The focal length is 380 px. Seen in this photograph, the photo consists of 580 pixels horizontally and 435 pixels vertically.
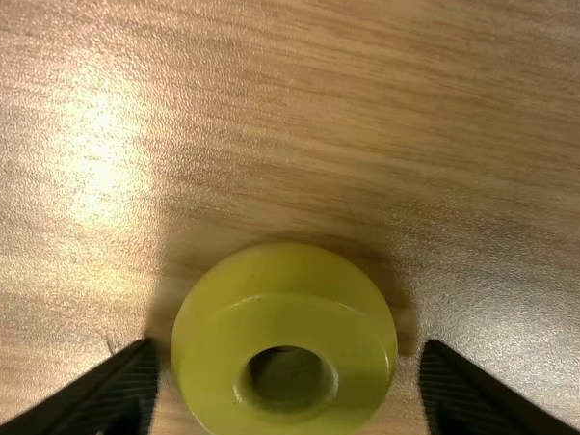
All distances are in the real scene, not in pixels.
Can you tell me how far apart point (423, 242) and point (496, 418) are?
3.9 cm

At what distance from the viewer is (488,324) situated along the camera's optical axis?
0.10 meters

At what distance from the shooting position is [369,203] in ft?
0.27

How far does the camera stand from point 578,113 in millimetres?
79

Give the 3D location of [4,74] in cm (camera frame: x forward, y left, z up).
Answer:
(7.1, 5.5, 2.8)

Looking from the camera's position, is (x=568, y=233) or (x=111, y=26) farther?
(x=568, y=233)

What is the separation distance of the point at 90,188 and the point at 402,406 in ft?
0.33

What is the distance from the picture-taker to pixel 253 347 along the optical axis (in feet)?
0.23

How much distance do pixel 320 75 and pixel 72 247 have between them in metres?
0.07

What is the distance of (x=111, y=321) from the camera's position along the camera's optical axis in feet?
0.30

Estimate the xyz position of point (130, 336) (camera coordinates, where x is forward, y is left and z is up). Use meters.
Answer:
(0.093, 0.040, -0.030)

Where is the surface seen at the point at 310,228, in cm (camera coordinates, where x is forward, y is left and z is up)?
(8.5, -0.5, -0.2)

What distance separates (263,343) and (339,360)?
0.02 metres

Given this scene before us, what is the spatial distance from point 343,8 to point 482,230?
0.189 ft

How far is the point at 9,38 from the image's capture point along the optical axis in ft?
0.23

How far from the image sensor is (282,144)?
0.08 meters

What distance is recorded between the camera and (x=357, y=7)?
0.229 ft

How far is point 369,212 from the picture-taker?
0.277 ft

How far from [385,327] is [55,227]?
75 millimetres

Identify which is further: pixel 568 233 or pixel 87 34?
pixel 568 233
